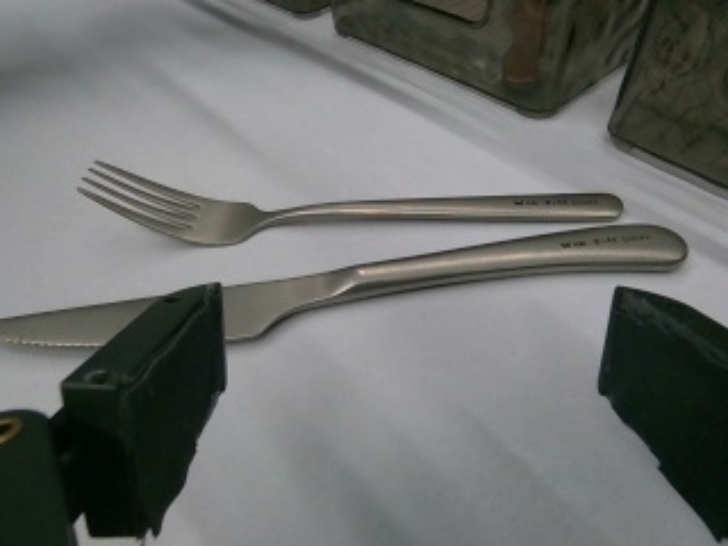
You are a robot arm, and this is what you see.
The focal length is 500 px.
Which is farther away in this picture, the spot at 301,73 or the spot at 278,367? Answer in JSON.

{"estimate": "spot at 301,73"}

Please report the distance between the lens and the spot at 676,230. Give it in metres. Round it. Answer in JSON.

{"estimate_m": 0.16}

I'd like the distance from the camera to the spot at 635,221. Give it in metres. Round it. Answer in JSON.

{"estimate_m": 0.17}

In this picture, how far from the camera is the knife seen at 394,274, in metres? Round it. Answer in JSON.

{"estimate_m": 0.16}

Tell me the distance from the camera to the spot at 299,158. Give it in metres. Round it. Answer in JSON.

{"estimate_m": 0.21}

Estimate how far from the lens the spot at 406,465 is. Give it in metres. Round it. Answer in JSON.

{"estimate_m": 0.12}

